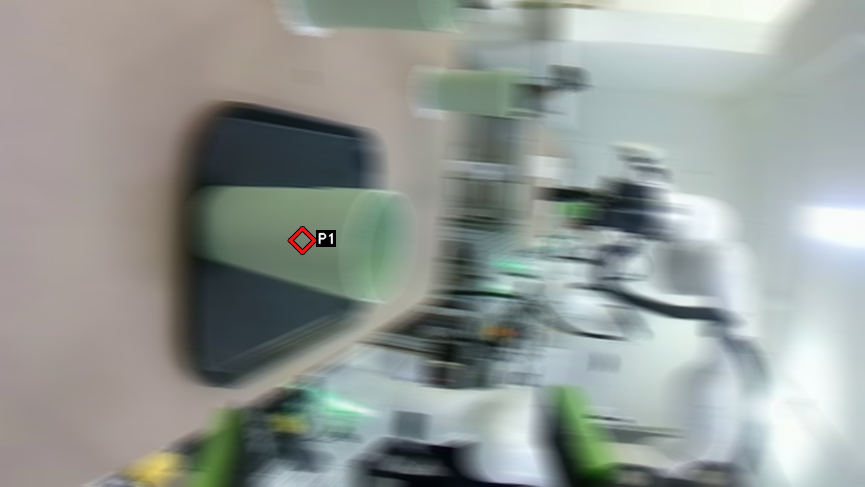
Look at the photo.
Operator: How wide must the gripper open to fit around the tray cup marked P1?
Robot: Around 0.07 m
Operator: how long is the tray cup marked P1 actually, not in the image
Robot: Around 0.17 m
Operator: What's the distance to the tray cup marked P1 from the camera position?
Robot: Around 0.38 m
